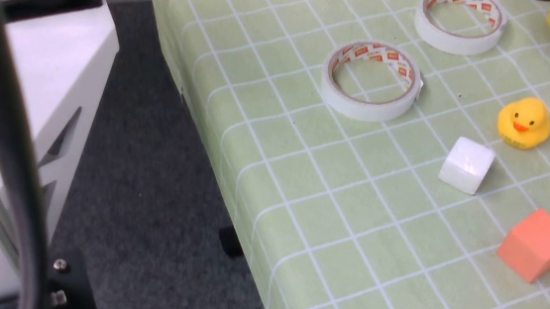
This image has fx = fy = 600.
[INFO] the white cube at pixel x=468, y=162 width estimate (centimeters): 3
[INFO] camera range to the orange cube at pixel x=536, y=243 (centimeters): 46
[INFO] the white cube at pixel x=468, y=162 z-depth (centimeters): 51
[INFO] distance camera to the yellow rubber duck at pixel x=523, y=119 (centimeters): 53
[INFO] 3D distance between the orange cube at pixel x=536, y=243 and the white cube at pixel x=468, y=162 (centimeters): 9
